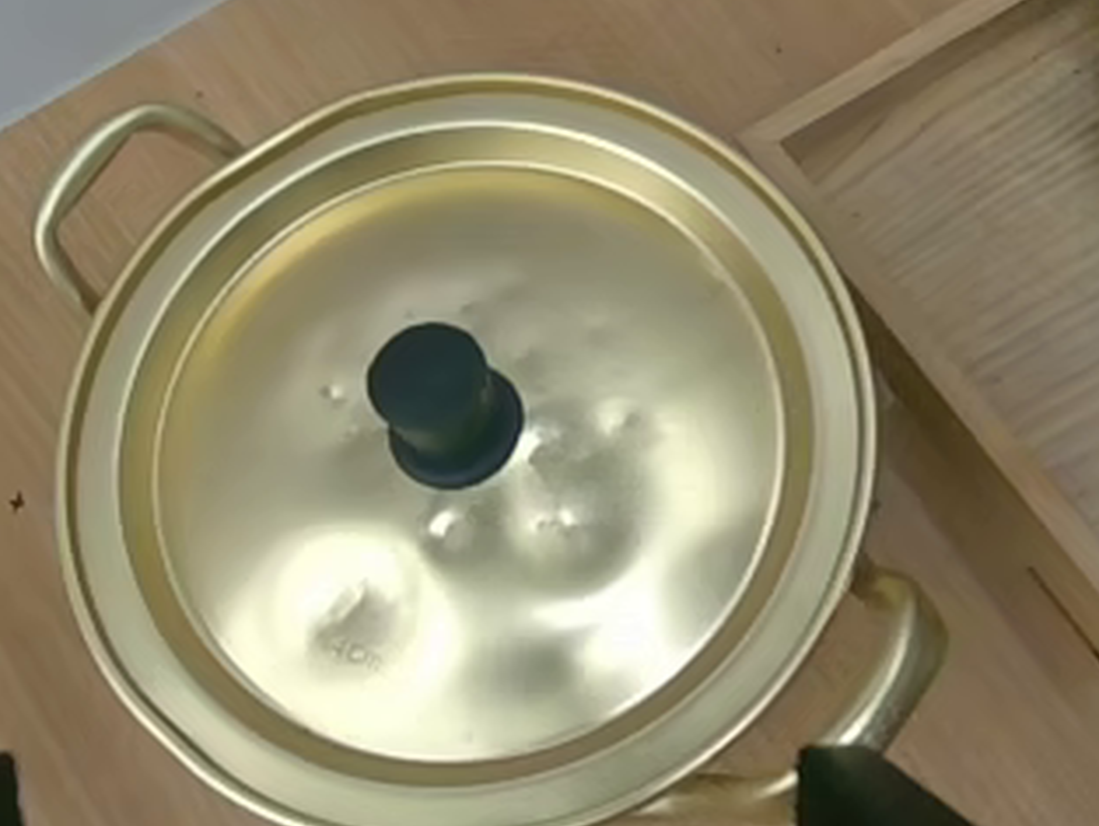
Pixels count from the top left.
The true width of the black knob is 2.5 centimetres.
